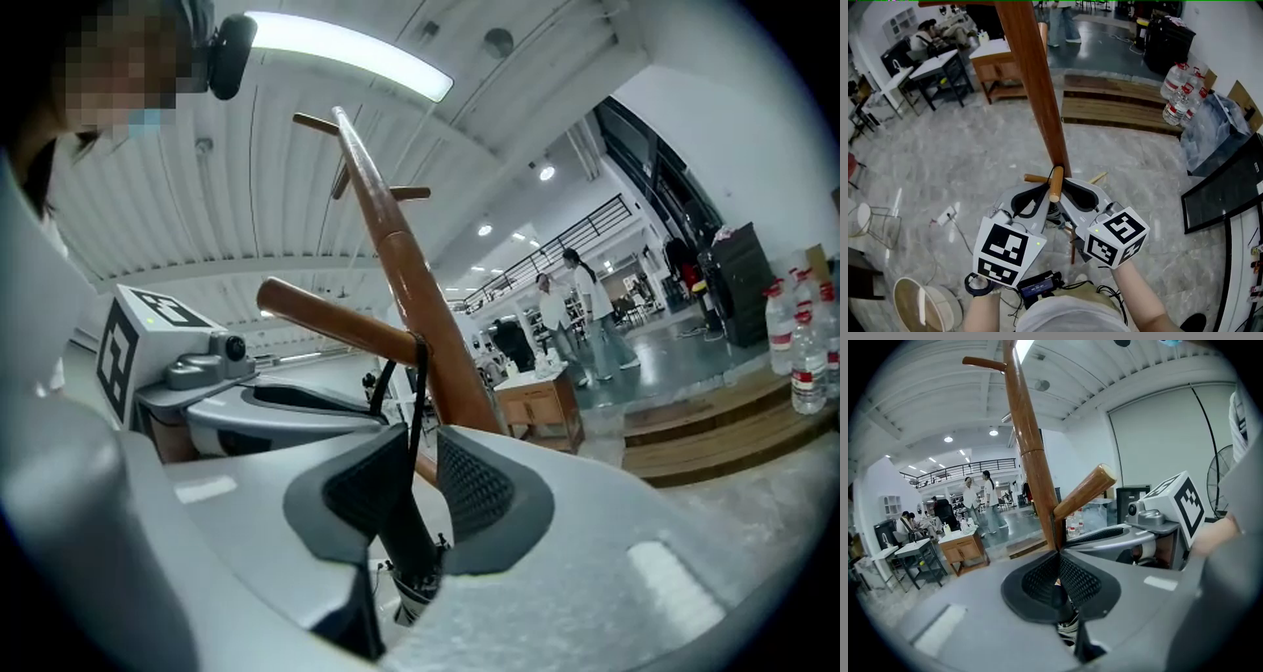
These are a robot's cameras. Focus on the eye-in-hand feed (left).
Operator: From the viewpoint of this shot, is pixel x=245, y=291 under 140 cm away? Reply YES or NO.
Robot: NO
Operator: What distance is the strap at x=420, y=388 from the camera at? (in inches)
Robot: Its depth is about 4.5 in.
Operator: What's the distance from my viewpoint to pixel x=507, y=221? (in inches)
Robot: About 208.0 in from the camera.
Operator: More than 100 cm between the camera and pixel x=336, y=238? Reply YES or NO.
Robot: YES
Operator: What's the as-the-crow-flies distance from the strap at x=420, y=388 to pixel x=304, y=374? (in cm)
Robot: Looks like 562.6 cm.
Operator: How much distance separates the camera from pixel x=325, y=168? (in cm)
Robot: About 124.5 cm from the camera.
